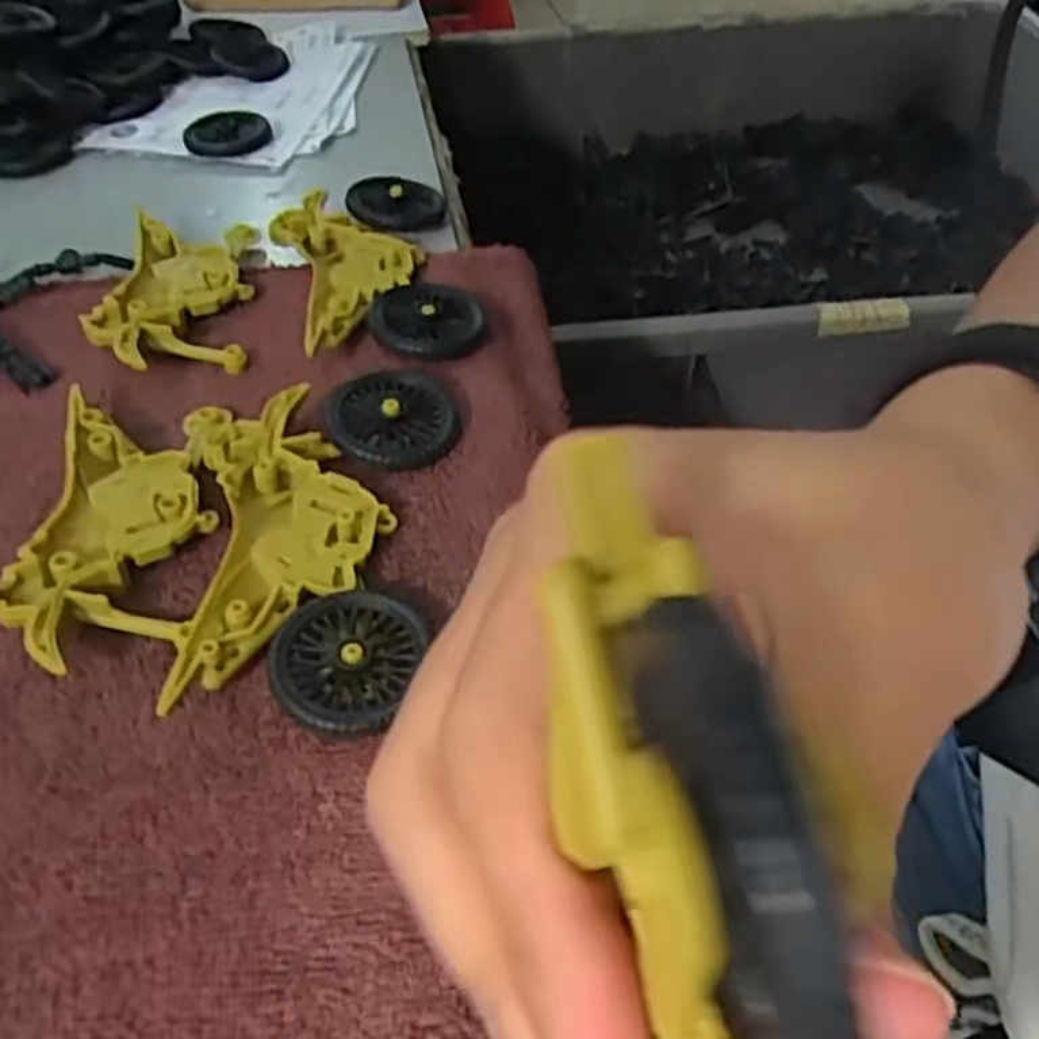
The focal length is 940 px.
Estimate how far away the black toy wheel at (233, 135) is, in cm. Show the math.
Opposite edges: (182, 135), (273, 134)
Real span ≈ 4.1 cm
Span in the image = √((273 − 182)² + (135 − 134)²) = 91 px
Depth = focal length × real span ÷ span in the image = 940 × 4.1 ÷ 91 = 42.4 cm
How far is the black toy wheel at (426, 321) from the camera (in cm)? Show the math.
Opposite edges: (367, 315), (486, 328)
Real span ≈ 4.0 cm
Span in the image = √((486 − 367)² + (328 − 315)²) = 120 px
Depth = focal length × real span ÷ span in the image = 940 × 4.0 ÷ 120 = 31.3 cm
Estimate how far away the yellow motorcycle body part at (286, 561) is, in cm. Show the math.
Opposite edges: (213, 407), (213, 691)
Real span ≈ 7.6 cm
Span in the image = 691 − 407 = 284 px
Depth = focal length × real span ÷ span in the image = 940 × 7.6 ÷ 284 = 25.2 cm
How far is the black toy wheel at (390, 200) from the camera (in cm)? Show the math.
Opposite edges: (345, 200), (446, 208)
Real span ≈ 4.1 cm
Span in the image = √((446 − 345)² + (208 − 200)²) = 101 px
Depth = focal length × real span ÷ span in the image = 940 × 4.1 ÷ 101 = 38.2 cm
